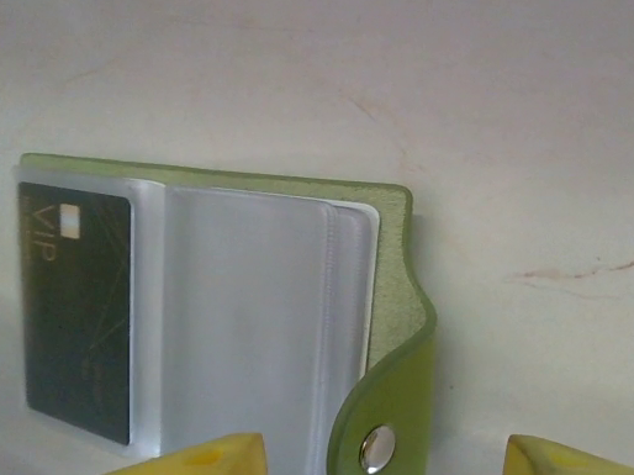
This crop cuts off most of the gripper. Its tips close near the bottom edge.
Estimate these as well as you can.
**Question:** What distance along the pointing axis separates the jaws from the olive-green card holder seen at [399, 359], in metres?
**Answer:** 0.025 m ahead.

